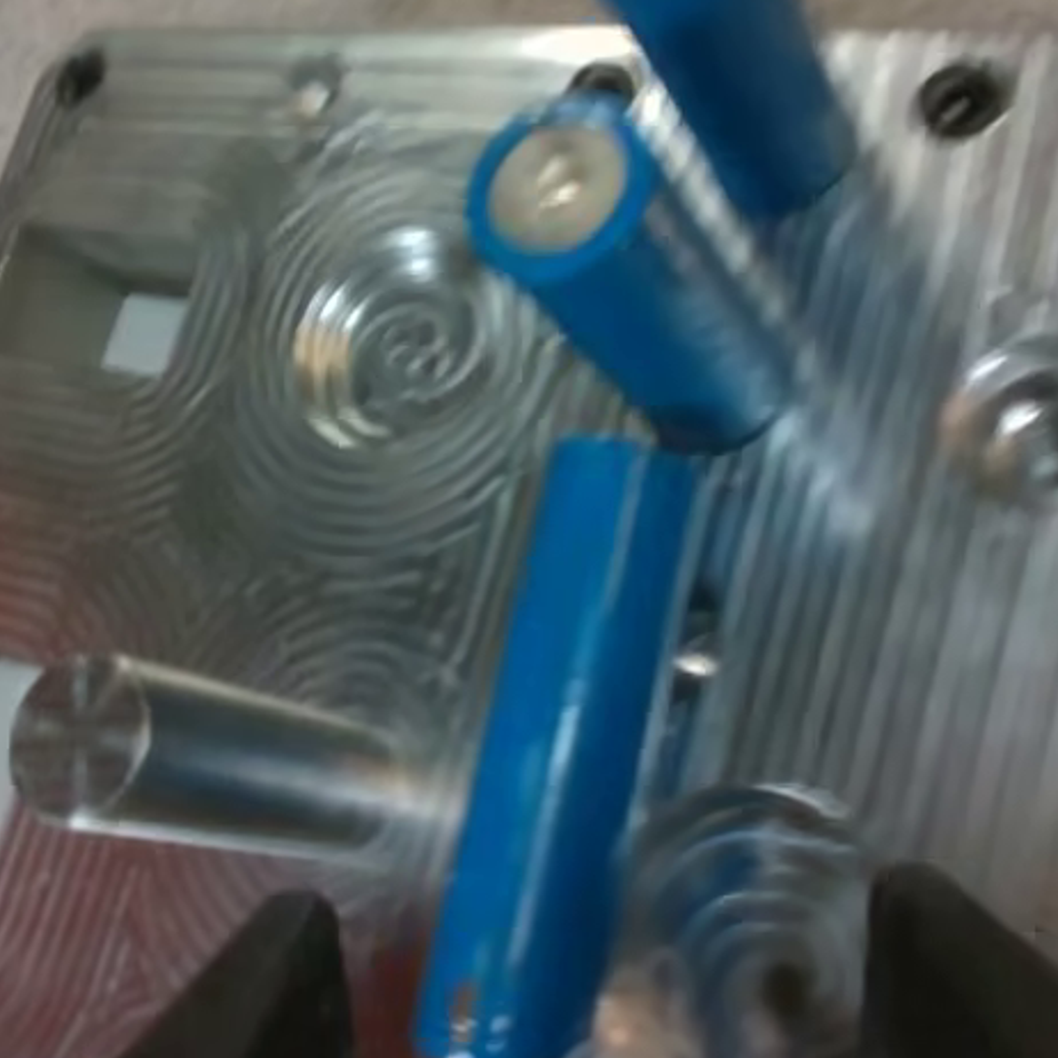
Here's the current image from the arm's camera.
Relative to the bright metal pin, is steering to the left a move away from or toward it? Answer: toward
If the arm picks up objects in order from the left of the image to the right, which does it grab first, the bright metal pin or the long blue cylinder seen at (557, 738)? Answer: the bright metal pin
